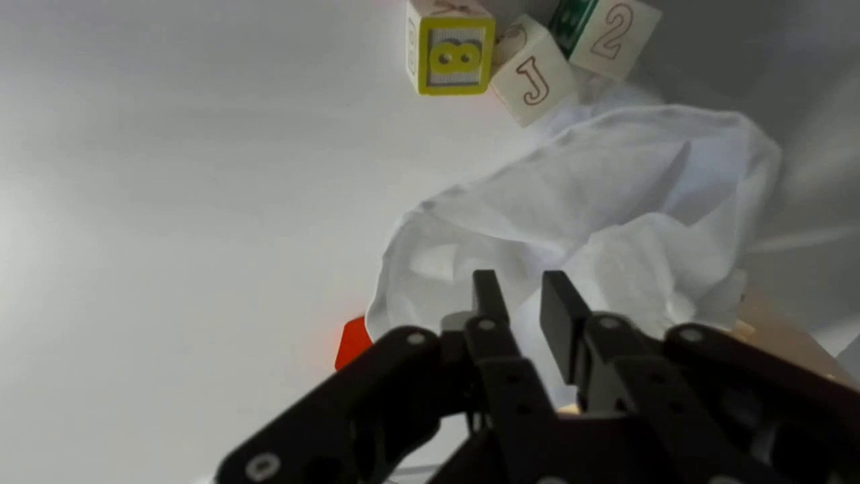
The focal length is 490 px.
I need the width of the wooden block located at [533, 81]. 3.0cm
